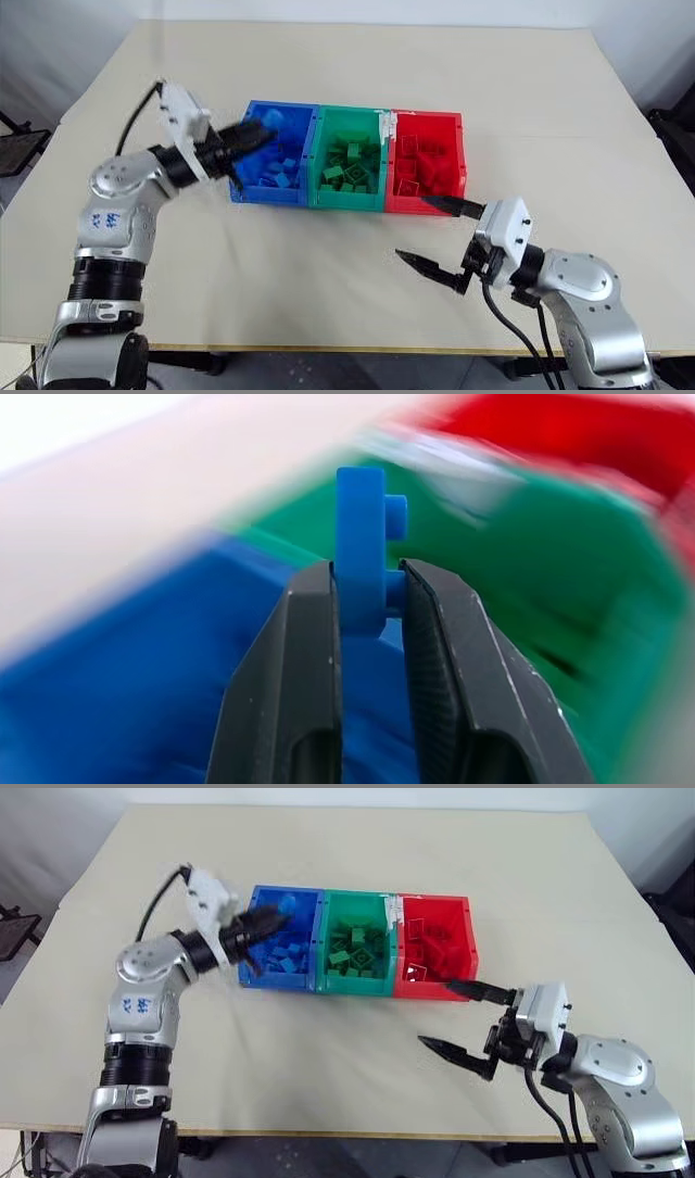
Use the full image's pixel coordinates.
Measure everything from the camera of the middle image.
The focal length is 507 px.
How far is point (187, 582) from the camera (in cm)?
20.0
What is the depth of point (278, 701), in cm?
6.0
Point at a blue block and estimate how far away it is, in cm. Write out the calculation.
Location: (362, 545)
Opposite edges: (368, 636), (371, 466)
Size in the image = √((371 − 368)² + (636 − 466)²) = 170 px
Physical size ≈ 3.3 cm
Depth = focal length × physical size ÷ size in the image = 507 × 3.3 ÷ 170 = 9.8 cm
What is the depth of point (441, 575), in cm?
8.7
